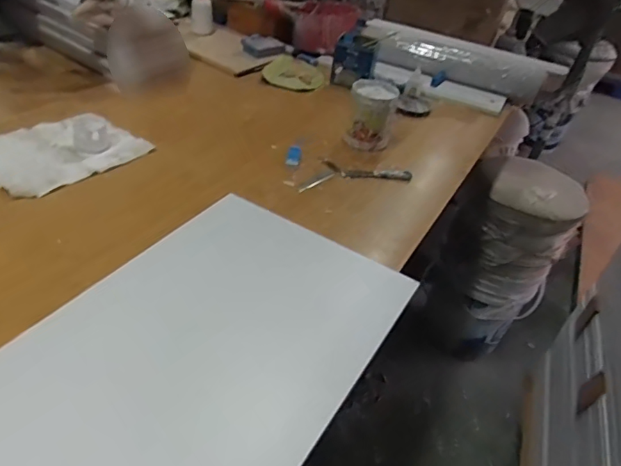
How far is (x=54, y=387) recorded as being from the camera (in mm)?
625

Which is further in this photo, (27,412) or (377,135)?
(377,135)

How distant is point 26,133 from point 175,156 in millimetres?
289

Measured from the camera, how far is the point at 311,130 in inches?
44.74

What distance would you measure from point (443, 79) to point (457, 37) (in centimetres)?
14.1

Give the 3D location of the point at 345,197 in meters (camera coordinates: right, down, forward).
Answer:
(0.063, -0.065, 0.935)

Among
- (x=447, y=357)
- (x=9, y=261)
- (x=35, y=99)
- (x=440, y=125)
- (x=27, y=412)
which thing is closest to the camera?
(x=27, y=412)

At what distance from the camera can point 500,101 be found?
1.358m

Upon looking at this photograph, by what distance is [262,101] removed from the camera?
1188mm

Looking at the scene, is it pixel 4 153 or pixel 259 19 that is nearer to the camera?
pixel 4 153

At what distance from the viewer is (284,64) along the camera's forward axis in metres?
1.370

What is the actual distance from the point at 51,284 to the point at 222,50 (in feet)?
2.961

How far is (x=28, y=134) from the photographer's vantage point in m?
0.927

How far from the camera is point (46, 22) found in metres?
1.216

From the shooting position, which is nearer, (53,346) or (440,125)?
(53,346)

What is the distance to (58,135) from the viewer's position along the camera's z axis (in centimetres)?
95.0

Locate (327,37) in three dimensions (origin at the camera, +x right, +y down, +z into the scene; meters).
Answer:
(0.042, -0.540, 1.403)

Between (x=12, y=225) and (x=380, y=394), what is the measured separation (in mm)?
1131

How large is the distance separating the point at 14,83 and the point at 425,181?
925mm

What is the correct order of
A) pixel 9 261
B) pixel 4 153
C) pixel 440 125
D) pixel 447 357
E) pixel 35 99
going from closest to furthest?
pixel 9 261
pixel 4 153
pixel 35 99
pixel 440 125
pixel 447 357

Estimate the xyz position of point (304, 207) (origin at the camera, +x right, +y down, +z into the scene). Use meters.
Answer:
(-0.013, -0.045, 0.903)

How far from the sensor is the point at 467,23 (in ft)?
4.861

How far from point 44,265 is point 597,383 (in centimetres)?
107.9
